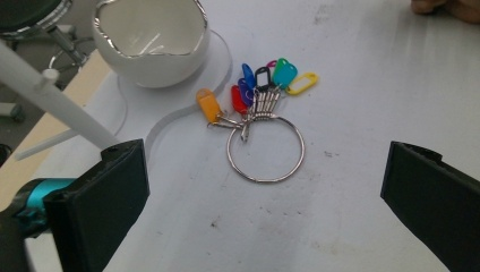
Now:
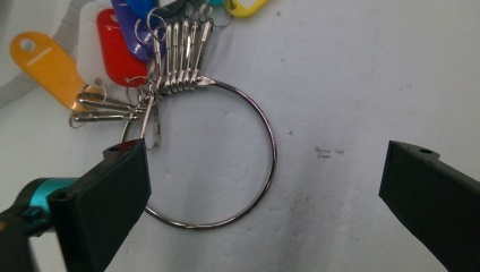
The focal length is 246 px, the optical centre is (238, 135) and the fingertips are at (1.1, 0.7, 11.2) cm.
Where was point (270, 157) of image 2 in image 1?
[300, 152]
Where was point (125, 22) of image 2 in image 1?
[242, 90]
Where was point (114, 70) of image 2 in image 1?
[235, 106]
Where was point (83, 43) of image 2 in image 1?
[223, 96]
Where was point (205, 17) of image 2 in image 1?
[277, 92]
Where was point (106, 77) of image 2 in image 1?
[230, 109]
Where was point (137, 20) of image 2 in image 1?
[247, 91]
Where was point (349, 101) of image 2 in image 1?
[342, 132]
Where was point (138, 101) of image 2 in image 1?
[241, 121]
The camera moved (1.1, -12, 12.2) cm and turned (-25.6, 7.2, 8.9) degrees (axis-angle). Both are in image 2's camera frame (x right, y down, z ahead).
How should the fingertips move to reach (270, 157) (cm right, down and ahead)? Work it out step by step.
In image 1: (300, 152)
Lens distortion: small
With the camera's turn undone = (300, 152) rotated by (25.6, -7.2, -8.9) degrees = (264, 30)
Disparity in y = 30 − 157 = -127 px
Pixels from centre = 30 − 135 = -105 px
Depth = (focal length × move down − pixels from centre × move ahead) / disparity = (246 × (-12) − (-105) × 12.2) / (-127) = (-2952 − (-1281)) / (-127) = -1671 / (-127) = 13.2 cm
Right of the camera = (x − centre x) × depth / focal length = (270 − 238) × 13.2 / 246 = 1.7 cm
Down from the camera = (y − centre y) × depth / focal length = (157 − 135) × 13.2 / 246 = 1.2 cm
Offset = (right, down, depth) − fingertips = (1.7, 1.2, 13.2) − (1.1, 0.7, 11.2) = (0.6, 0.5, 2.0) cm
Would closing now pinch that exact spot? no
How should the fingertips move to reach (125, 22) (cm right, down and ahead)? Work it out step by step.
In image 1: (242, 90)
Lens distortion: small
With the camera's turn undone = (242, 90) rotated by (25.6, -7.2, -8.9) degrees = (189, -42)
Disparity in x = 189 − 125 = 64 px
Pixels from centre = 189 − 238 = -49 px
Depth = (focal length × move right − pixels from centre × move ahead) / disparity = (246 × 1.1 − (-49) × 12.2) / 64 = (270.6 − (-597.8)) / 64 = 868.4 / 64 = 13.6 cm
Right of the camera ≈ -6.4 cm
Down from the camera ≈ -6.3 cm
Offset = (right, down, depth) − fingertips = (-6.4, -6.3, 13.6) − (1.1, 0.7, 11.2) = (-7.5, -7.0, 2.4) cm
Would closing now pinch that exact spot? no
